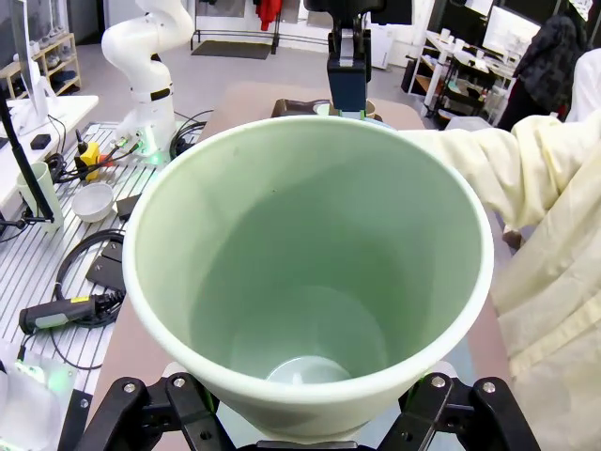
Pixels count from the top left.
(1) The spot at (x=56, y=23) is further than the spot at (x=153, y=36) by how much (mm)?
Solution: around 1557 mm
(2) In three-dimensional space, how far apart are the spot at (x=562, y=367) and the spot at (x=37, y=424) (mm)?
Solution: around 776 mm
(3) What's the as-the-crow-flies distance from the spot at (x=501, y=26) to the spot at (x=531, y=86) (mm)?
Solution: around 990 mm
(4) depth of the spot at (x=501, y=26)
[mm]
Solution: around 2209 mm
